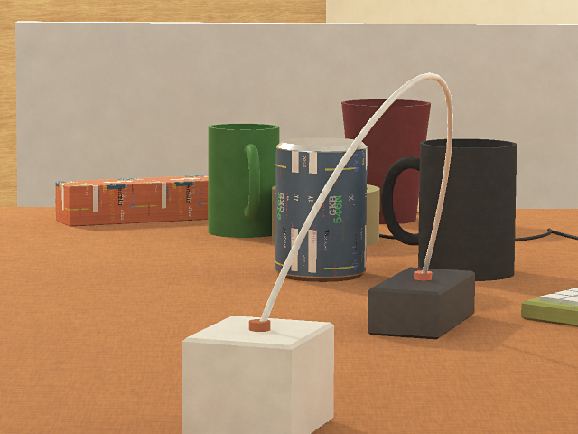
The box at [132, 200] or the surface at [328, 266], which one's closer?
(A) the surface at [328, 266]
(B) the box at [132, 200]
(A)
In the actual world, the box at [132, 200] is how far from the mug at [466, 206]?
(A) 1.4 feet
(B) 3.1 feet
(A)
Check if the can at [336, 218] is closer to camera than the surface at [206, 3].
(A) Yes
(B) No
(A)
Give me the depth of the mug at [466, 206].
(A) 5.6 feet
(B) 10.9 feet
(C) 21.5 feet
(A)
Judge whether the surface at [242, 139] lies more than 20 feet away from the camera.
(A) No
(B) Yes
(A)
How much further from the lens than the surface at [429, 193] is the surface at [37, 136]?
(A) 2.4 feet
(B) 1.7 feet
(A)
